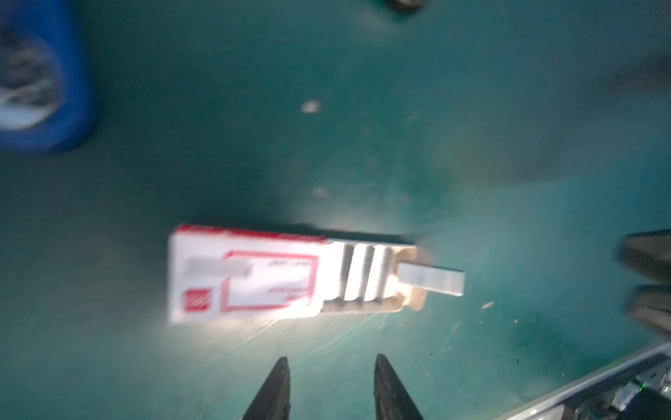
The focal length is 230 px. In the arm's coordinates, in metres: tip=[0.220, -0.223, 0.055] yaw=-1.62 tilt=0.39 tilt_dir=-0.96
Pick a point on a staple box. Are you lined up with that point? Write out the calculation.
Staple box: at (246, 272)
Where the gripper would land: (310, 308)
Offset right in the image ≈ -0.030 m
Offset up in the image ≈ 0.024 m
Image right, in the arm's axes = (cos(yaw), sin(yaw)) = (cos(-1.62), sin(-1.62)) = (-0.049, -0.999)
Image up, in the arm's axes = (-sin(yaw), cos(yaw)) = (0.999, -0.049)
Move = offset right × image right + offset up × image up = -0.030 × (-0.049, -0.999) + 0.024 × (0.999, -0.049) = (0.025, 0.029) m
New position = tip + move = (0.220, -0.223) + (0.025, 0.029) = (0.245, -0.194) m
Distance to move = √(0.025² + 0.029²) = 0.038 m
Lined up (within 0.02 m)? 0.038 ≥ 0.02, so no
